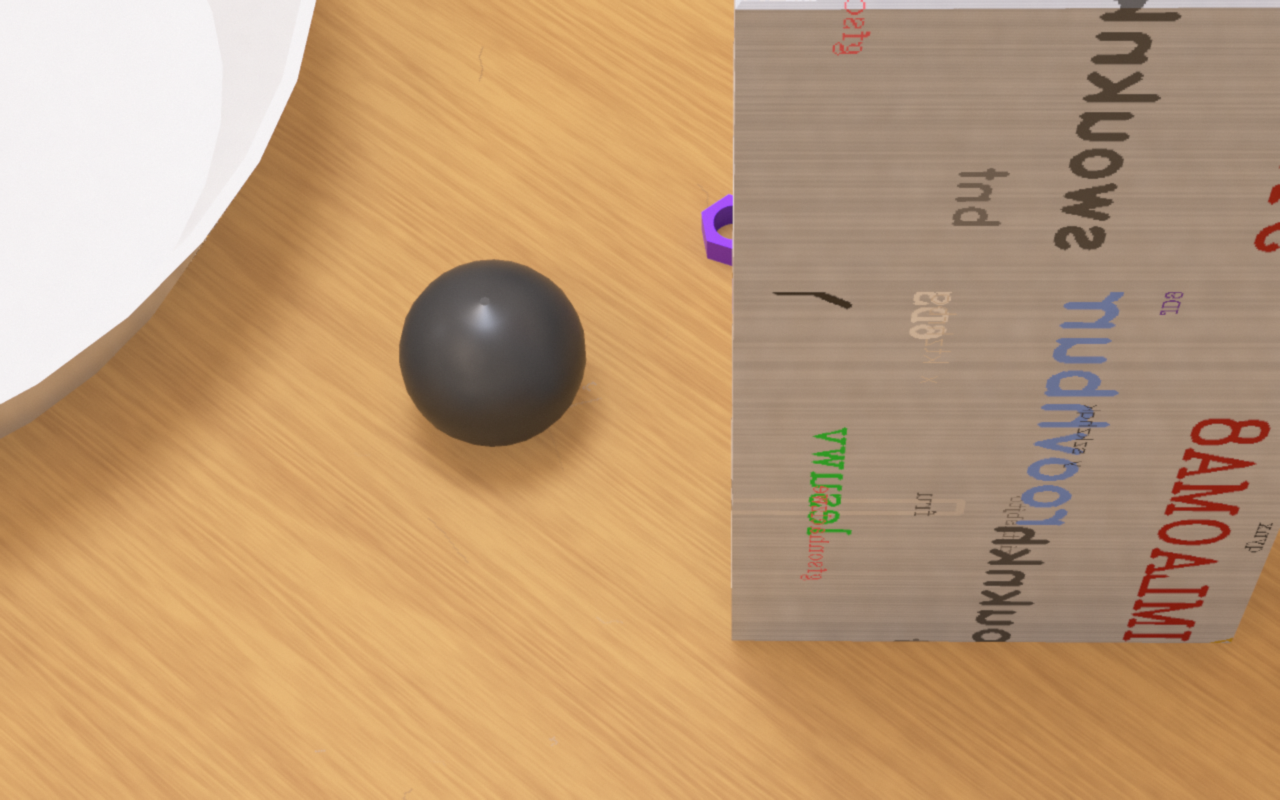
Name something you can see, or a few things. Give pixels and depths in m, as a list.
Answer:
- ball (492, 353): 0.451 m

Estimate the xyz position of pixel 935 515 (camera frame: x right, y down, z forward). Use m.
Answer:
(0.051, 0.020, 0.411)

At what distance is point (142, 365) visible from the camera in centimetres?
49.3

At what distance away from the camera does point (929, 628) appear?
44.9 cm

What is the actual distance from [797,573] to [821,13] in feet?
0.51

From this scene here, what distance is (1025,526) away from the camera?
414 millimetres

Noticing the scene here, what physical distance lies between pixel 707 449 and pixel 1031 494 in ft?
0.30

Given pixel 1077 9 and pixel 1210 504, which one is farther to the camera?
pixel 1210 504

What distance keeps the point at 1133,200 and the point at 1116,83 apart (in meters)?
0.03

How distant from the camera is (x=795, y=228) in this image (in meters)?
0.34

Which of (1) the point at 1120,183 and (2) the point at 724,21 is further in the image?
(2) the point at 724,21

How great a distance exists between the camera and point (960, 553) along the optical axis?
423mm

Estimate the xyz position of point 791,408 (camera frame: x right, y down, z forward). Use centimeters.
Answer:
(2.4, 0.1, 38.1)

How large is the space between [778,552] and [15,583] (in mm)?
154

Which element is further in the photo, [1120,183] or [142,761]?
[142,761]

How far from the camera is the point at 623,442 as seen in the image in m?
0.48

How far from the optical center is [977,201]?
332 millimetres

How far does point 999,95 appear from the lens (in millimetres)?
312
